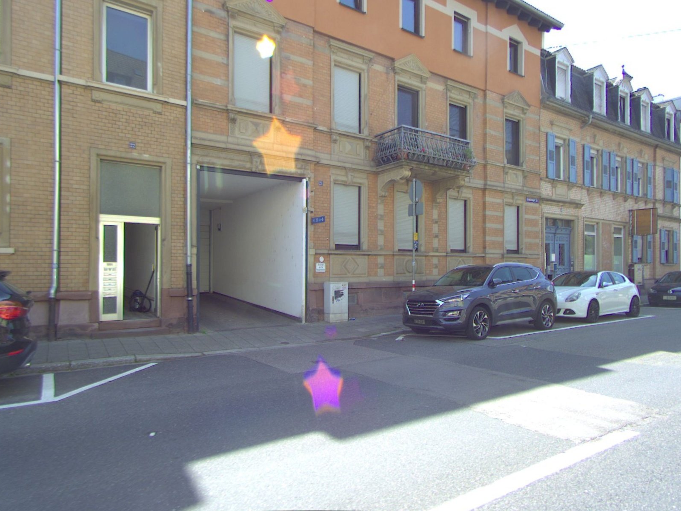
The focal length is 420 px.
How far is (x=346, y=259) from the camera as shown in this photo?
12.1 metres

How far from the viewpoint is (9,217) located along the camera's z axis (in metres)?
7.58

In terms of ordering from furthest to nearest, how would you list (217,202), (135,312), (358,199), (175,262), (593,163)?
(593,163) → (217,202) → (358,199) → (135,312) → (175,262)

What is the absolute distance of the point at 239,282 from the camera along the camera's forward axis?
14781 mm

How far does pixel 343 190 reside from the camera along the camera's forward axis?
1236cm

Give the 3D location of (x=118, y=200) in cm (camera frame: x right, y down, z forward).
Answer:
(-478, -114, 879)

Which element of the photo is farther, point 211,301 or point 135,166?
point 211,301

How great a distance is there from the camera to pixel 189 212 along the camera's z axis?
9408 millimetres

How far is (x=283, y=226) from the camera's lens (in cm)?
1194

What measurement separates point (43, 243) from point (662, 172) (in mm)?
29610

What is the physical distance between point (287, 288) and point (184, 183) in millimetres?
4050

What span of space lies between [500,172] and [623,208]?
10.4 metres

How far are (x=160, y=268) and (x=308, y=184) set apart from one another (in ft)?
14.4

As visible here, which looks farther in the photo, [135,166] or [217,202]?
[217,202]

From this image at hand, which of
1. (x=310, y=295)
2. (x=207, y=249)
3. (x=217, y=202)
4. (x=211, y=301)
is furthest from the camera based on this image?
(x=207, y=249)

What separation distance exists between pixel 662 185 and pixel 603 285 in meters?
16.3

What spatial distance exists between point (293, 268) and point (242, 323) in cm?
205

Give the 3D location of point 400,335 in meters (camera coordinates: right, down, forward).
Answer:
(1.36, 1.75, 9.60)

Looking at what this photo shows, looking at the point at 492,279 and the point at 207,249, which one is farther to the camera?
the point at 207,249

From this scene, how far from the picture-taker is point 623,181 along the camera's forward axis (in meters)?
22.5

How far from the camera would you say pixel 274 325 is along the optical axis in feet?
34.1

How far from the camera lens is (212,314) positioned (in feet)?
39.0

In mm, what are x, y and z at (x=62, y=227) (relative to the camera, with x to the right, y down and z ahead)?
(-5488, -540, 7985)
